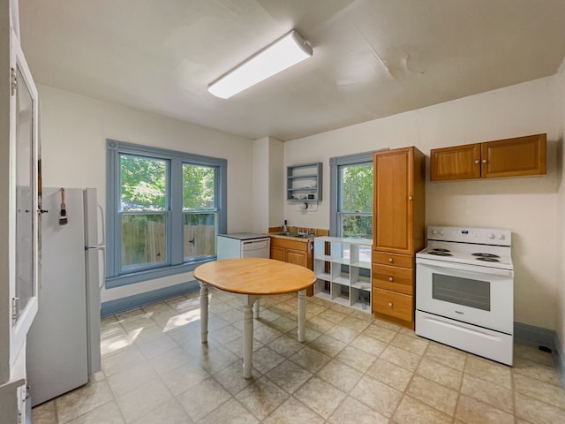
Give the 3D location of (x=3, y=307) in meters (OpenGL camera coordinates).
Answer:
(-0.81, -0.28, -0.71)

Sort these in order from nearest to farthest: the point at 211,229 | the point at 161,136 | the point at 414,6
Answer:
the point at 414,6 < the point at 161,136 < the point at 211,229

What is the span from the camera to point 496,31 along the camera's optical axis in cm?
181

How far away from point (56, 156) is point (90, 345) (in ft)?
7.03

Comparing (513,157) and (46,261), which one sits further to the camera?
(513,157)

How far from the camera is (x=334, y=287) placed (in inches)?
145

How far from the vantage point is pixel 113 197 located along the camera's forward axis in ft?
10.5

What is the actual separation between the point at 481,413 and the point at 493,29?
2.73 meters

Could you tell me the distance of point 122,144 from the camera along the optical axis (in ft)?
10.6

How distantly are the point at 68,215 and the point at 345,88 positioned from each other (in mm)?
2840

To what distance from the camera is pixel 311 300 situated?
3.69 meters

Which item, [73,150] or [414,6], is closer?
[414,6]

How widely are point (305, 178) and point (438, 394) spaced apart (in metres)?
3.44

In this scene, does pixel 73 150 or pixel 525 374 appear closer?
pixel 525 374

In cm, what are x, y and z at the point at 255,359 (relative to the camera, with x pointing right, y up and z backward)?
(-25, -136, -226)

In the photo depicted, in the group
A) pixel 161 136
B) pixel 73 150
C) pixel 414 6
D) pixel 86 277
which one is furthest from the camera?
pixel 161 136

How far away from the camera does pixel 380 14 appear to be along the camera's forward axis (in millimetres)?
1674

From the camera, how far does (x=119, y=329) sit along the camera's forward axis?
2.79 meters

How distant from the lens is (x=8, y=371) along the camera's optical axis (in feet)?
2.32

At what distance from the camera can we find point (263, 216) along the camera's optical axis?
15.5ft

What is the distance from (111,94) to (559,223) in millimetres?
4949

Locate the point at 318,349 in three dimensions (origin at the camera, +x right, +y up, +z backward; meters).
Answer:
(0.35, -1.36, -2.44)

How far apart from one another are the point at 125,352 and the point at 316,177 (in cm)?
349
